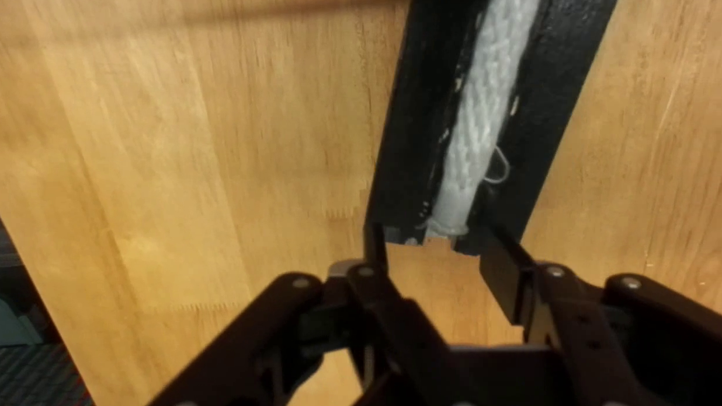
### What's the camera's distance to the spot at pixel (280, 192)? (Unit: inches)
9.6 inches from the camera.

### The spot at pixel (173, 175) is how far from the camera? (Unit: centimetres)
24.3 centimetres.

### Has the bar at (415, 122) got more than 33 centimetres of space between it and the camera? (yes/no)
No

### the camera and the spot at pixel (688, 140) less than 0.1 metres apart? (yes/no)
No

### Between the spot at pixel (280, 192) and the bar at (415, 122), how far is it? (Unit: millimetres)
About 106 millimetres apart.

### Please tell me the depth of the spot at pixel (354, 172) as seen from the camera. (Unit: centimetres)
Roughly 23.8 centimetres.

